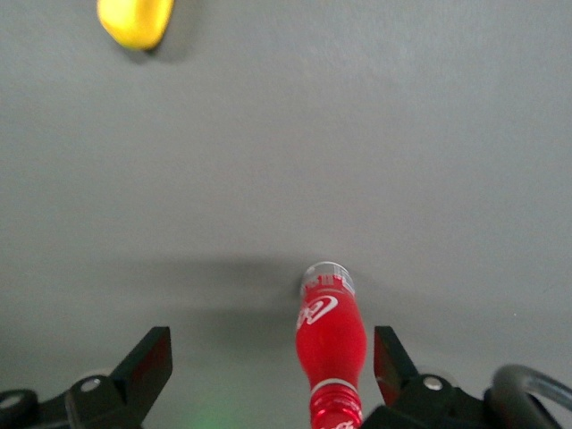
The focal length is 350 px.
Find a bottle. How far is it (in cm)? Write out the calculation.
Location: (331, 334)
Opposite edges: (296, 345), (365, 345)
Apparent size = 365 - 296 = 69 px
Actual size ≈ 4.7 cm
Distance = focal length × actual size / apparent size = 350 × 4.7 / 69 = 23.8 cm
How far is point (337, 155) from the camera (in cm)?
32.9
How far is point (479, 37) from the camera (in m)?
0.303
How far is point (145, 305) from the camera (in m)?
0.368
